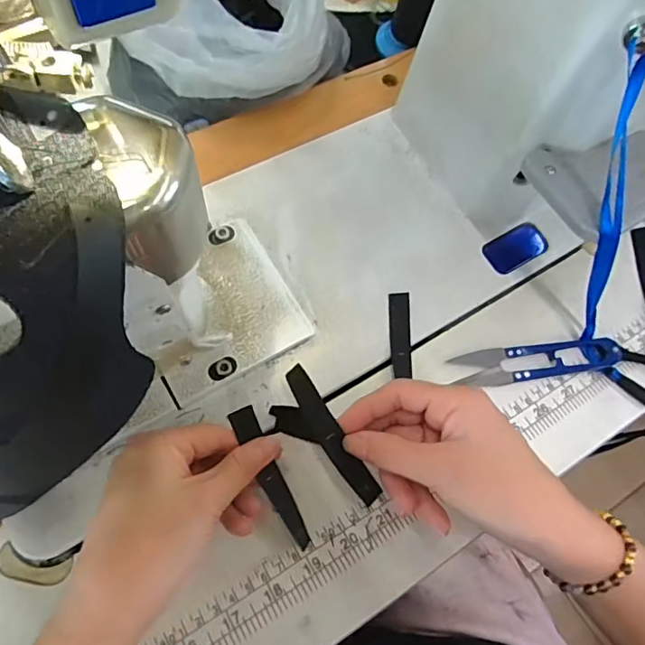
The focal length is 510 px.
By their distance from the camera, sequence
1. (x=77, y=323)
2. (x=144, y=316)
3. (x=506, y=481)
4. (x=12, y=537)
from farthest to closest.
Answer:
(x=12, y=537)
(x=506, y=481)
(x=144, y=316)
(x=77, y=323)

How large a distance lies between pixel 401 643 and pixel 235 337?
12.89 inches

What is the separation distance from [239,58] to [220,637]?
361 millimetres

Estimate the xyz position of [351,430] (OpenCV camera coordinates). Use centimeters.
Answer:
(1.6, 6.0, 28.4)

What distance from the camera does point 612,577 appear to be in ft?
0.82

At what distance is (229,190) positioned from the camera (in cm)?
37.4

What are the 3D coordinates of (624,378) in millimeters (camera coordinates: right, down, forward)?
(207, 39, 349)

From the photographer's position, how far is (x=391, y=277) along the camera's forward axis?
1.208 feet

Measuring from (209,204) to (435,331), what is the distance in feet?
0.61

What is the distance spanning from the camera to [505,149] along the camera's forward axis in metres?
0.33

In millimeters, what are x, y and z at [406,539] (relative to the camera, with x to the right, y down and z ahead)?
(49, 128, 299)

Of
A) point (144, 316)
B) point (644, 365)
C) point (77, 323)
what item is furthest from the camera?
point (644, 365)

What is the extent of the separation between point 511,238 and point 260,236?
0.19 meters

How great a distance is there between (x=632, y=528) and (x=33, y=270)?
1.48 metres

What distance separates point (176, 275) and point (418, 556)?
0.21 m

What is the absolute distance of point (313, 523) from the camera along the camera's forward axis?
301mm

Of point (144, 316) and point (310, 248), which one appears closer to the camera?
point (144, 316)

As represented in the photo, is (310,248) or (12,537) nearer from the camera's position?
(12,537)

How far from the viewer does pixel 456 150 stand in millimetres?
365

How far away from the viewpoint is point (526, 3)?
0.855ft

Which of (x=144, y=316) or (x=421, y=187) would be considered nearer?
(x=144, y=316)

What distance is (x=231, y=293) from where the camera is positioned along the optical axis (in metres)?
0.34

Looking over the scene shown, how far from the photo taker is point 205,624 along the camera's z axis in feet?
0.91
